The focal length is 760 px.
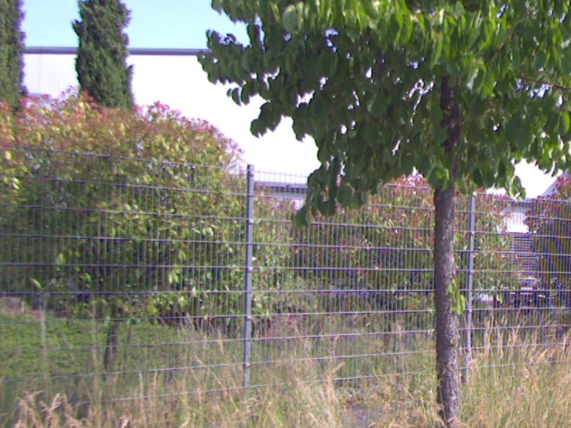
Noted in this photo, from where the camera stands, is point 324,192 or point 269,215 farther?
point 269,215

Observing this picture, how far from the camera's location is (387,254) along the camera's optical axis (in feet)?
25.9

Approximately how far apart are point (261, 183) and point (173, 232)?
997 millimetres

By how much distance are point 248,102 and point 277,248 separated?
3127mm

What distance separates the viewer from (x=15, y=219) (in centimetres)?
662

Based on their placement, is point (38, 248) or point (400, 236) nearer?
point (38, 248)

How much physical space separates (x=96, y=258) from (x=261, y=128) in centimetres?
404

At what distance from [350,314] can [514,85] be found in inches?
183

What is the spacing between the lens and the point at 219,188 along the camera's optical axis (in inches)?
261

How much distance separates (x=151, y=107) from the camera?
7.12 m

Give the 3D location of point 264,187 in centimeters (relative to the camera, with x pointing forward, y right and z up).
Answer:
(711, -18, 22)

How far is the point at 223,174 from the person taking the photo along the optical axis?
22.0 ft

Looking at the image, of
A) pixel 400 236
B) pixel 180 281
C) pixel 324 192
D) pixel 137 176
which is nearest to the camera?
pixel 324 192

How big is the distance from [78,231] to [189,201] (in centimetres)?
135

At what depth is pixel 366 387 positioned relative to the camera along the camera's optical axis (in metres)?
7.24

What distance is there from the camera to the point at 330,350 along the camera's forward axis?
7.68 m

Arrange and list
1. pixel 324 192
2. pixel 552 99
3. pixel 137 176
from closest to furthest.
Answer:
pixel 552 99 → pixel 324 192 → pixel 137 176

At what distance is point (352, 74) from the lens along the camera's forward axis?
3.56 meters

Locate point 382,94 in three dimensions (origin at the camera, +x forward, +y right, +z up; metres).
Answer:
(3.69, 0.47, 0.56)

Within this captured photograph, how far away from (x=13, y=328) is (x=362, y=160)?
3096 mm

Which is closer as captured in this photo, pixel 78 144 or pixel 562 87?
pixel 562 87

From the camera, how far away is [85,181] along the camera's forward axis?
648cm

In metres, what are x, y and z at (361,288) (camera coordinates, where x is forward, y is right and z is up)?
(7.18, 0.72, -0.68)
